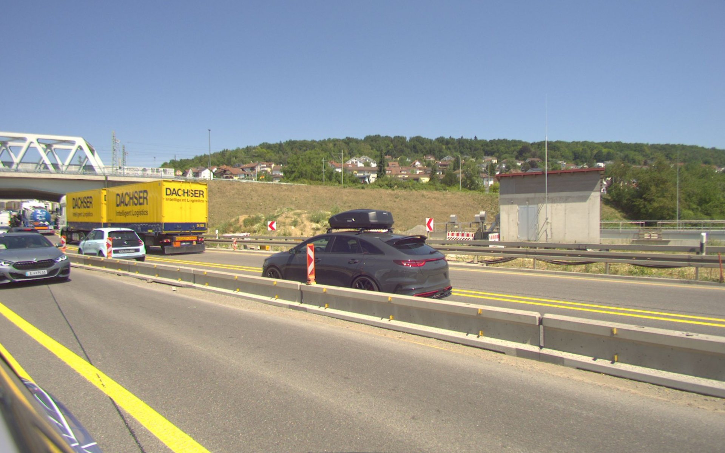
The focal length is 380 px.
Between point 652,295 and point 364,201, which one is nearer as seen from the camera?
point 652,295

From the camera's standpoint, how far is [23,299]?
833 centimetres

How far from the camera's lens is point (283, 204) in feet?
193

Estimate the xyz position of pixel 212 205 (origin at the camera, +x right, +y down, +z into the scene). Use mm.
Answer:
(-8170, -1076, 21361)

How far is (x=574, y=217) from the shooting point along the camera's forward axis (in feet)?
75.5

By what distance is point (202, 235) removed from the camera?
21.1 m

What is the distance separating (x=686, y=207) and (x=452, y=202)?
43.9m

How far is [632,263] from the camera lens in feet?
36.5

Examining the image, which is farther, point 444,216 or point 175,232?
point 444,216

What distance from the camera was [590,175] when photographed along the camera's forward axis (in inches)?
886

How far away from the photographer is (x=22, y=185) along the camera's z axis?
52.2 metres

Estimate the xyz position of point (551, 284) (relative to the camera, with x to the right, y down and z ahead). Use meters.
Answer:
(5.02, 1.47, 9.71)

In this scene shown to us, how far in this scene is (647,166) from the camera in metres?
75.7

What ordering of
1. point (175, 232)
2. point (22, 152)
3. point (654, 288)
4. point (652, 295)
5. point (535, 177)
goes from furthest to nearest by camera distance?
1. point (22, 152)
2. point (535, 177)
3. point (175, 232)
4. point (654, 288)
5. point (652, 295)

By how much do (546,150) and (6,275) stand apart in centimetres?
2574

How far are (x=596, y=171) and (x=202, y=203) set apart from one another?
75.3ft

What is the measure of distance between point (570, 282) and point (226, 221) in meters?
47.5

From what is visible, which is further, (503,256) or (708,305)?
(503,256)

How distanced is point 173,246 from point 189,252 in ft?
10.8

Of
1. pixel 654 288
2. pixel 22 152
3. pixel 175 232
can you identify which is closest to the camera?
pixel 654 288

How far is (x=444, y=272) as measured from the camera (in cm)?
601

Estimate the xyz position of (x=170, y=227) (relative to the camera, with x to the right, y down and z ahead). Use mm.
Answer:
(-9716, 93, 19599)

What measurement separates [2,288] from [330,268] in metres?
9.61
